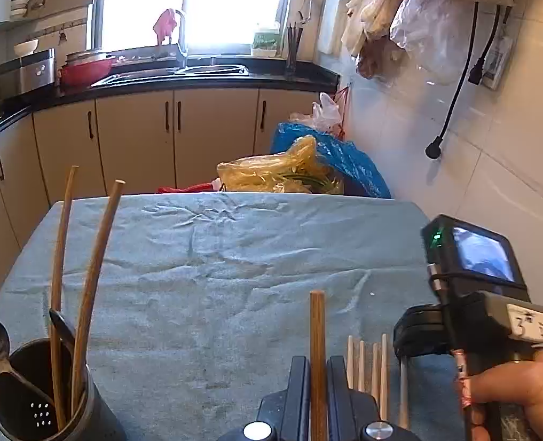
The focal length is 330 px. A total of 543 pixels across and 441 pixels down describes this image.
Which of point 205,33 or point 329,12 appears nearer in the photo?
point 329,12

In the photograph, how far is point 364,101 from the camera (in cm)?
109.8

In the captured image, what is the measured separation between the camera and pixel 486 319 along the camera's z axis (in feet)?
0.475

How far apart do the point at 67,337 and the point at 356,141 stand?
115.8 centimetres

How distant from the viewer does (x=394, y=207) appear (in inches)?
23.40

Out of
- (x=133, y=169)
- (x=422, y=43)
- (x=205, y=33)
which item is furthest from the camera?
(x=205, y=33)

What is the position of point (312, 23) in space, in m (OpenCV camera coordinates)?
(0.182, -1.120, 1.599)

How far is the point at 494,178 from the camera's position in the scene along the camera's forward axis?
51.0 cm

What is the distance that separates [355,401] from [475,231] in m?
0.217

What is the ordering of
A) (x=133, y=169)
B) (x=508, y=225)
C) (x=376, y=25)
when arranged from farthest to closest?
(x=133, y=169) > (x=376, y=25) > (x=508, y=225)

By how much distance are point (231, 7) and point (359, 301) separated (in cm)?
191.9

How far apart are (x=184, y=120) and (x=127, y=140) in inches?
10.97

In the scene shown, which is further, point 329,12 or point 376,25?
point 329,12

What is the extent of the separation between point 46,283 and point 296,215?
0.392 meters

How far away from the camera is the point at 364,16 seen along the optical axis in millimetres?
808

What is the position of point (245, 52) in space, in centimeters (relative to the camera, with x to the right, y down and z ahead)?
(-18.7, -102.8, 180.6)

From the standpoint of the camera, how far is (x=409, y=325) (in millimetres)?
222

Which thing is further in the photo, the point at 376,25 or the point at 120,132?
the point at 120,132

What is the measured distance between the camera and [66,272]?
0.376m

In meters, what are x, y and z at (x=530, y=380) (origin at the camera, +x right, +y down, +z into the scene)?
(0.133, 0.078, 0.114)

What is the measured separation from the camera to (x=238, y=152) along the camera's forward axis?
4.917 ft

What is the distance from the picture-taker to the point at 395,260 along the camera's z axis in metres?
0.451

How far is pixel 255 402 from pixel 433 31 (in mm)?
748
